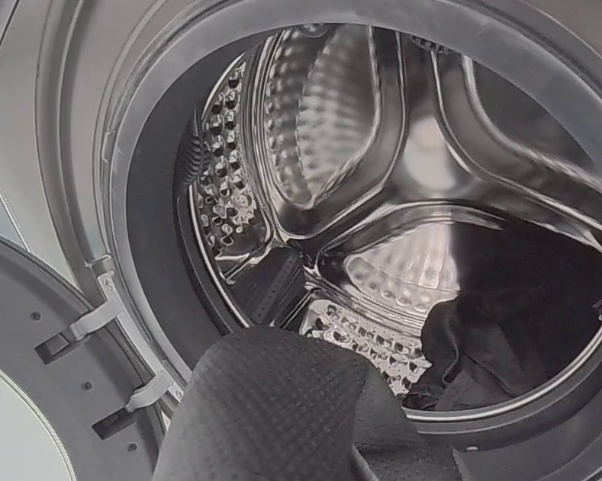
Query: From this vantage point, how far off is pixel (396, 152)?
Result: approximately 0.415 m
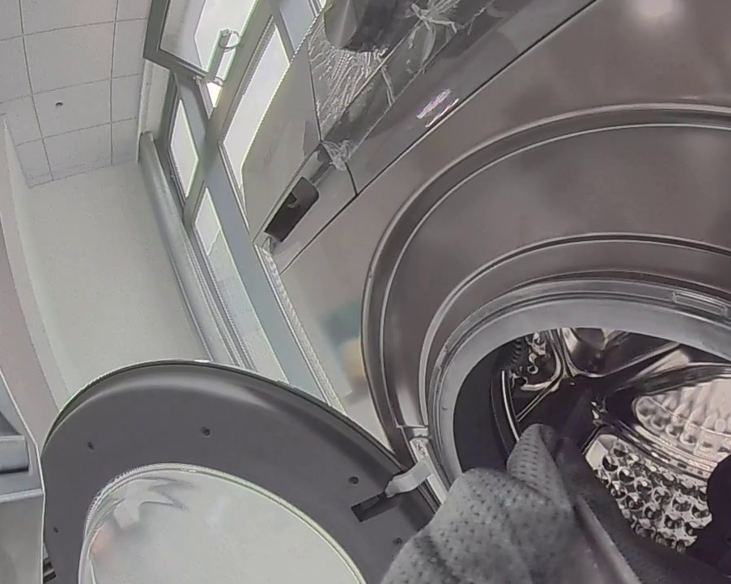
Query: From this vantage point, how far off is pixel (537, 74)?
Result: approximately 0.135 m
